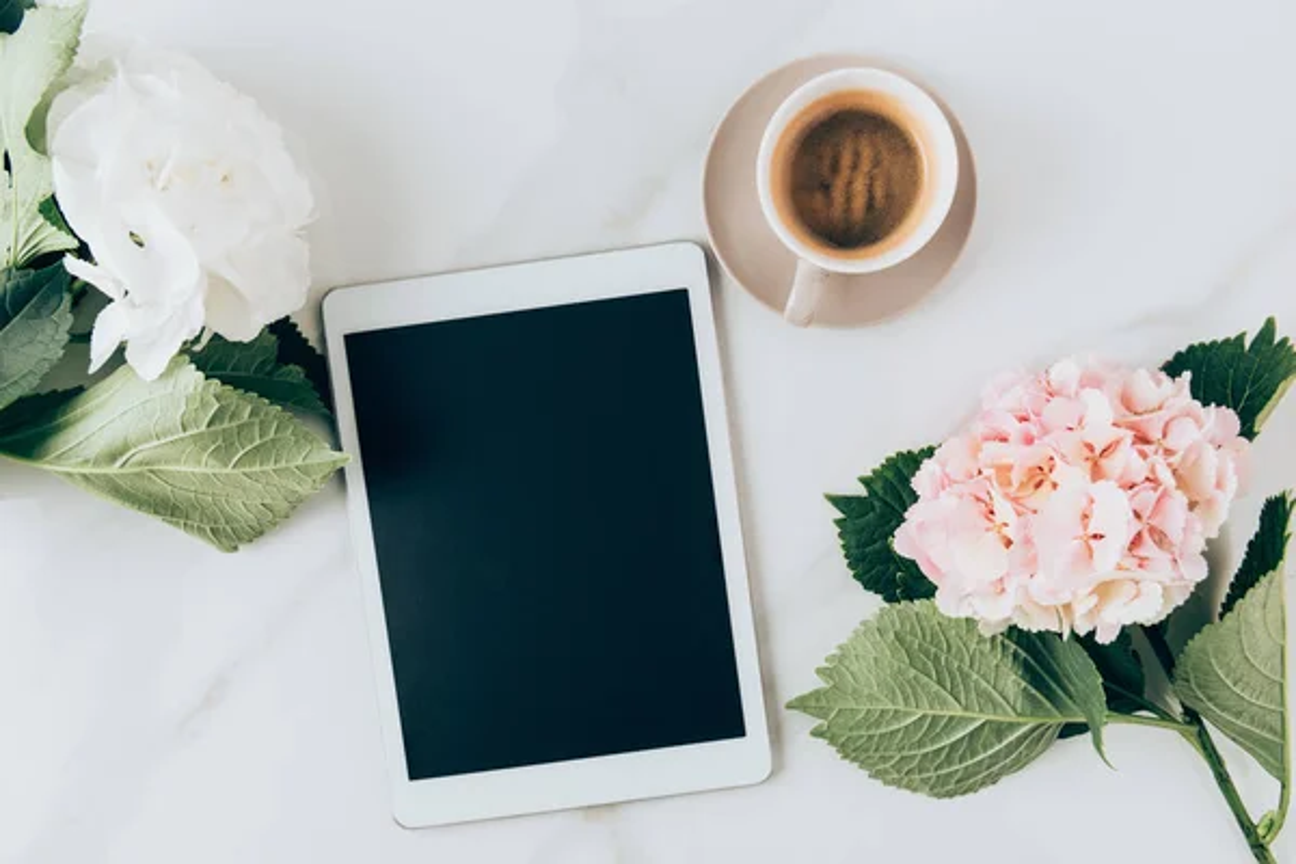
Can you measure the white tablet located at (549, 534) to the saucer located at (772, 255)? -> 15.9 centimetres
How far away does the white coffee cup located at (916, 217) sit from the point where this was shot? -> 76.6 centimetres
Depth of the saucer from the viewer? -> 78.5 centimetres
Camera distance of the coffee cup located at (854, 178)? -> 77.4 centimetres
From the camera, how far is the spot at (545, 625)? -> 80.6 centimetres
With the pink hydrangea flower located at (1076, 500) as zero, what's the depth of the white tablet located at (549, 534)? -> 11.1 centimetres
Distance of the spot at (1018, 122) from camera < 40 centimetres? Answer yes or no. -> No
